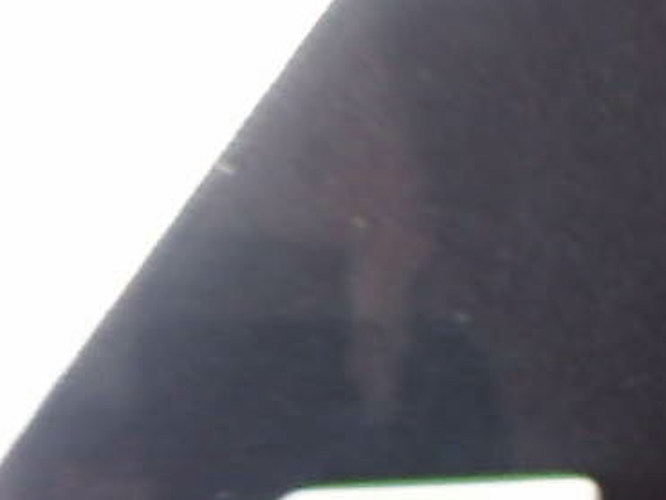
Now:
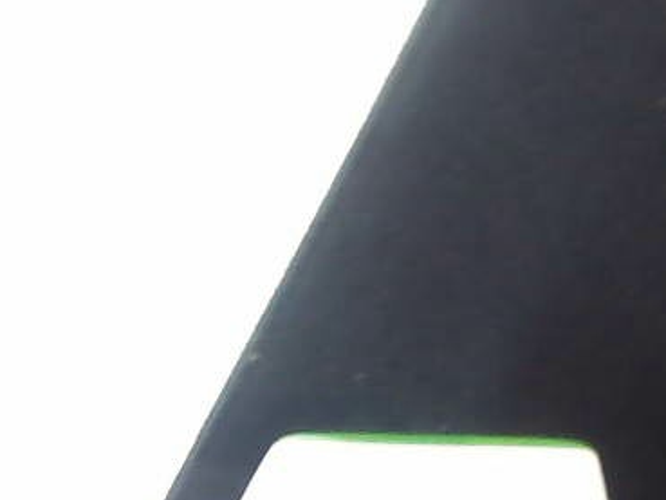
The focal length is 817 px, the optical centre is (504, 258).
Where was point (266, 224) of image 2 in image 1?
[284, 3]
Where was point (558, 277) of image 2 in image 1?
[664, 144]
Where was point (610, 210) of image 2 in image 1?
out of view
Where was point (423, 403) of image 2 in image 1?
[439, 285]
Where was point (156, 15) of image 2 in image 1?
out of view
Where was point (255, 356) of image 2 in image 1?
[235, 178]
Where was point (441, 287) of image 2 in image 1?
[497, 130]
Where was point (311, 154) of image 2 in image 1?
out of view
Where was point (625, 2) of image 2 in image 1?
out of view
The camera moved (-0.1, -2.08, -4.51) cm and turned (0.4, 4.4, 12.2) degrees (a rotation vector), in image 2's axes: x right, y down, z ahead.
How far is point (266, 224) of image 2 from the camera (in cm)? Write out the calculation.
Same point in image 1: (284, 3)
Lens distortion: small
Without the rotation = (284, 3) rotated by (-0.4, -4.4, -12.2) degrees = (166, 63)
Disparity in y = 63 - 224 = -161 px
Pixels from centre = 63 - 258 = -195 px
Depth = (focal length × move down - pixels from centre × move ahead) / disparity = (817 × (-2.08) - (-195) × (-4.51)) / (-161) = (-1699.36 - 879.45) / (-161) = -2578.81 / (-161) = 16.0 cm
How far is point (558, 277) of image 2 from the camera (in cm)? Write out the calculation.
Same point in image 1: (664, 144)
Lens distortion: small
Without the rotation = (664, 144) rotated by (-0.4, -4.4, -12.2) degrees = (573, 127)
Disparity in y = 127 - 277 = -150 px
Pixels from centre = 127 - 258 = -131 px
Depth = (focal length × move down - pixels from centre × move ahead) / disparity = (817 × (-2.08) - (-131) × (-4.51)) / (-150) = (-1699.36 - 590.81) / (-150) = -2290.17 / (-150) = 15.3 cm
